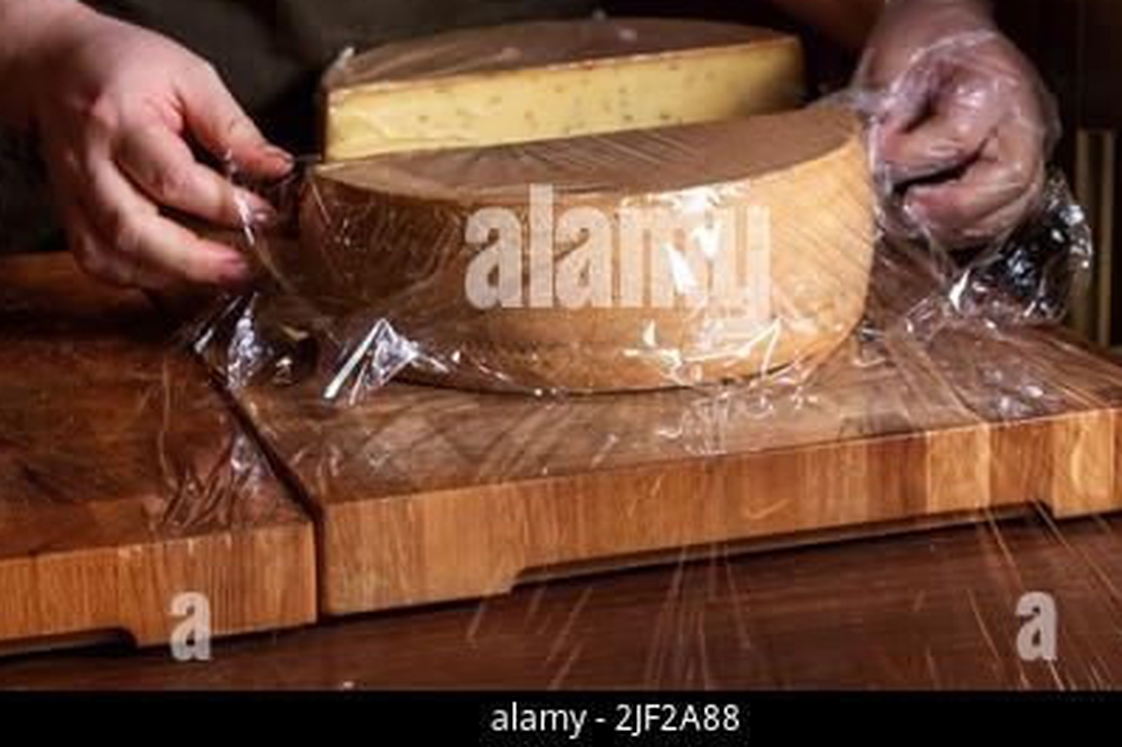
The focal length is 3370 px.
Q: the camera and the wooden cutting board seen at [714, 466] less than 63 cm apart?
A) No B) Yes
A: A
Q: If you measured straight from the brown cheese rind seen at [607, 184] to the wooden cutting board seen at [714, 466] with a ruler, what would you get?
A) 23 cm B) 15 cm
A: B
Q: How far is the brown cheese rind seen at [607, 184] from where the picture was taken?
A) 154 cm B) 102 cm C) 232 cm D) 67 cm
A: A
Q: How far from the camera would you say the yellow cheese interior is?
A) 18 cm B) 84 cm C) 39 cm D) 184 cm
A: D
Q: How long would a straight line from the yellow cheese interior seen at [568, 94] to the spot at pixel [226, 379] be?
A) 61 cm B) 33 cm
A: B
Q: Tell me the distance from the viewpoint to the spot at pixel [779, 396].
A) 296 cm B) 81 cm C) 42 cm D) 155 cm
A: D
